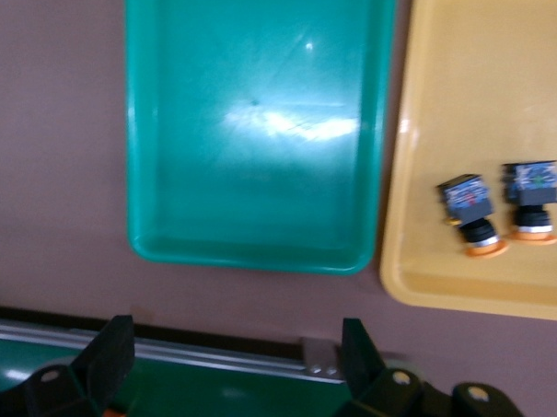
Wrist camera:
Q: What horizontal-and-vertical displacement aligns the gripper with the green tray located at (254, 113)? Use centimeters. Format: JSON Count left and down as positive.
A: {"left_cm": -0.3, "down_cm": -12.1}
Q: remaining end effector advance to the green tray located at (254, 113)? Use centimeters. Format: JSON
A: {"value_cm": 21.5}
